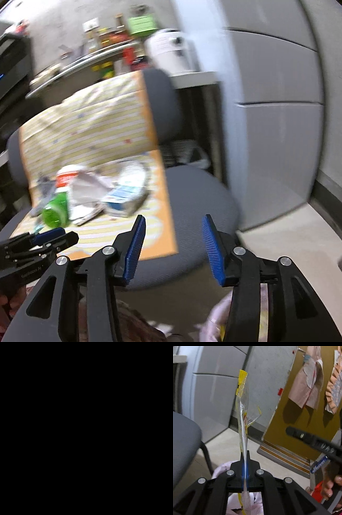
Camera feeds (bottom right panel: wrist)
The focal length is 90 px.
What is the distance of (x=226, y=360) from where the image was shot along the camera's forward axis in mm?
480

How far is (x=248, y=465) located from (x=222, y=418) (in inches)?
32.71

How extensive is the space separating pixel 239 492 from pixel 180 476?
0.491ft

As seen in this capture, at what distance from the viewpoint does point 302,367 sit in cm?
47.9

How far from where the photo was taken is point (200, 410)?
0.509 meters

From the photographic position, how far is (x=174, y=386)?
0.334 meters

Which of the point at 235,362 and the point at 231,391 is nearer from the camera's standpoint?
the point at 235,362

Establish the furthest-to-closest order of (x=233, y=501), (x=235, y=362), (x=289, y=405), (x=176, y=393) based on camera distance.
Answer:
(x=289, y=405) > (x=235, y=362) > (x=176, y=393) > (x=233, y=501)

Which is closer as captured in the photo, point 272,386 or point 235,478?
point 235,478

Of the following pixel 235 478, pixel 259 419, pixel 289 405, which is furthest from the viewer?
pixel 259 419

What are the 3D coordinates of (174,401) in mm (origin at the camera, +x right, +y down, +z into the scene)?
(-552, -208, 392)

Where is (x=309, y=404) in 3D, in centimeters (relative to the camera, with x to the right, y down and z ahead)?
(45.1, -22.5, 66.4)

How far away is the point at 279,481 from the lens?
0.072 m

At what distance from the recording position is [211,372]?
0.431 meters

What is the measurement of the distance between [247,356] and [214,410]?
67.6 cm

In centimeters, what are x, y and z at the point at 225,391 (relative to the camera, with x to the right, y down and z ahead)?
(-25.8, -32.4, 66.8)

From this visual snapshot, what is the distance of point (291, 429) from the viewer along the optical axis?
165mm

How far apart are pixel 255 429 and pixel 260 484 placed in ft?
3.192

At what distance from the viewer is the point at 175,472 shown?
0.342 ft

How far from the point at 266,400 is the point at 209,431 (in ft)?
2.023

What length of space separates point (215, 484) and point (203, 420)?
65.3cm

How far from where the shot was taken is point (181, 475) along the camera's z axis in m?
0.116
